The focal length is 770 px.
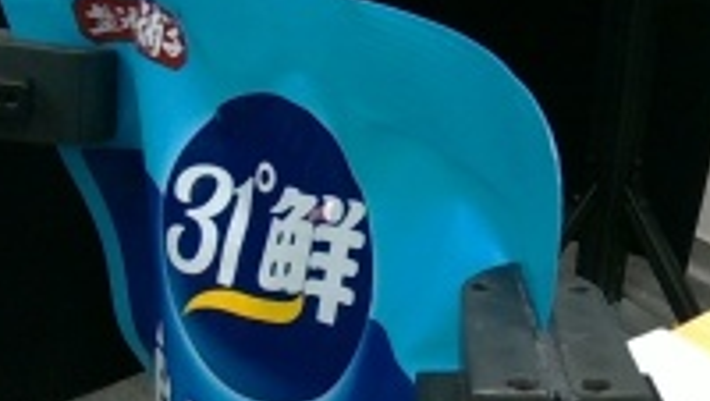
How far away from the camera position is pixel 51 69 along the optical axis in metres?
0.189

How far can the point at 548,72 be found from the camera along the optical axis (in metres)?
1.499

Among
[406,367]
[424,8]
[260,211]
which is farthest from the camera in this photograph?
[424,8]

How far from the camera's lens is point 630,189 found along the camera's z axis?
1.499 m

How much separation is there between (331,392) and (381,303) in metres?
0.027

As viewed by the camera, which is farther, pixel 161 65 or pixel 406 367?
pixel 161 65

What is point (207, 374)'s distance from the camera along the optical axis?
0.196 metres

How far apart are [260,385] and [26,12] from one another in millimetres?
106

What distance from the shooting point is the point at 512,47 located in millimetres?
1438

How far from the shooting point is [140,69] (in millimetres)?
196

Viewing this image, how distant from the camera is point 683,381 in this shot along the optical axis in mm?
496

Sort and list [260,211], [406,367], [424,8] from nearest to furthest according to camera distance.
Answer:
[406,367]
[260,211]
[424,8]

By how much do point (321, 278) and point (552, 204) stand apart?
7.2 cm

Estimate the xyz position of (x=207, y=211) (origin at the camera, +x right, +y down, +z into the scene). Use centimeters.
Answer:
(-3.4, 0.3, 19.0)

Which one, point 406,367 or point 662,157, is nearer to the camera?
point 406,367

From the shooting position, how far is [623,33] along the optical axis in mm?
1372

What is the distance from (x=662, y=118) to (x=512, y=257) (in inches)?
56.44

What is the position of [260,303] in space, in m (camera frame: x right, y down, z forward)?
(-0.021, 0.024, 0.182)

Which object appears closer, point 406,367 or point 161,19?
point 406,367

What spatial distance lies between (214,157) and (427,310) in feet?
0.226

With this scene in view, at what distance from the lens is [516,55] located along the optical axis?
144.9cm

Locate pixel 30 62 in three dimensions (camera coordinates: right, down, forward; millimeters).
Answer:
(-72, -30, 188)

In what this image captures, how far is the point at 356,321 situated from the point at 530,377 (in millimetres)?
88
